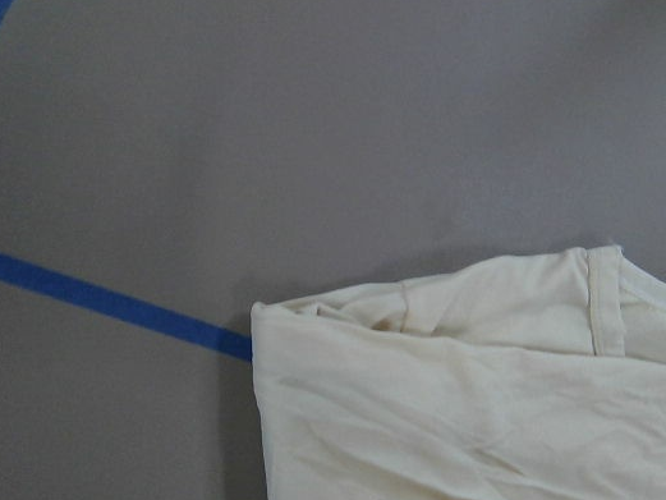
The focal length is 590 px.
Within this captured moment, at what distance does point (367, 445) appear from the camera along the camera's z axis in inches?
10.05

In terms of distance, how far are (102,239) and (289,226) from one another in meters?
0.080

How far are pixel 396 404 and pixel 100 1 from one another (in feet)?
0.732

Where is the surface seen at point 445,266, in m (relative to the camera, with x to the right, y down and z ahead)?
(0.056, 0.008, 0.296)

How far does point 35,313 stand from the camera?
0.236m

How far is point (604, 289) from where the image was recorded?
321 mm

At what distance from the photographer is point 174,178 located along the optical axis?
264 millimetres

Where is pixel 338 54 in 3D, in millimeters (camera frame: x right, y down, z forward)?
(3, -98, 303)

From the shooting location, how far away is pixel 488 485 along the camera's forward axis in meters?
0.271

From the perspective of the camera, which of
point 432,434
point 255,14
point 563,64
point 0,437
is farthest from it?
point 563,64

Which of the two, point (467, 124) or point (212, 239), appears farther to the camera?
point (467, 124)

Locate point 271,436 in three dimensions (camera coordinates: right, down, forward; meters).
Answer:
(-0.026, 0.079, 0.249)

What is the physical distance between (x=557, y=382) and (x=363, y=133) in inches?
6.18

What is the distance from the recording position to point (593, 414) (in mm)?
295

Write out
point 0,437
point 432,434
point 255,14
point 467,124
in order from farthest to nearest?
point 467,124 > point 255,14 > point 432,434 > point 0,437

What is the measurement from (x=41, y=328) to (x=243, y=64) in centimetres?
14.8

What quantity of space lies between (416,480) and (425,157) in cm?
15.6

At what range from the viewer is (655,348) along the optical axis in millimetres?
323

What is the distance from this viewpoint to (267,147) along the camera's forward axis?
0.922ft

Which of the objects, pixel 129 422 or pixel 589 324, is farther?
pixel 589 324

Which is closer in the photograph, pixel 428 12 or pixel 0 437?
pixel 0 437

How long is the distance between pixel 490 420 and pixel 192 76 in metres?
0.210

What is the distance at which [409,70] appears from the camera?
0.314 m
